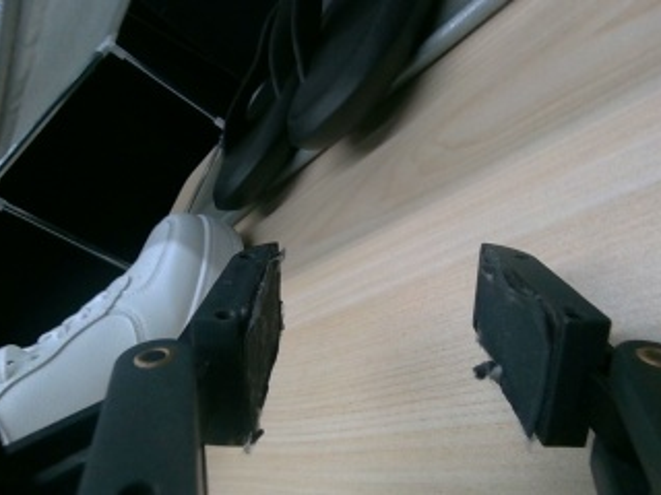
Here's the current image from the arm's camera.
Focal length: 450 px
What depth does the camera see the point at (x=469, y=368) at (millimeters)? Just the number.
122

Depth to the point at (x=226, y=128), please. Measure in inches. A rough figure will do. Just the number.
15

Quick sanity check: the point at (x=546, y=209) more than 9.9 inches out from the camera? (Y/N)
N

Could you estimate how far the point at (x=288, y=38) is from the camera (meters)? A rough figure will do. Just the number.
0.32

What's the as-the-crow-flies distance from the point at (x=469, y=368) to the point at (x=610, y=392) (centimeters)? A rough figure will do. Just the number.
6

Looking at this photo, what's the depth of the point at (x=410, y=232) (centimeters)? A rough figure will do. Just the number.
18

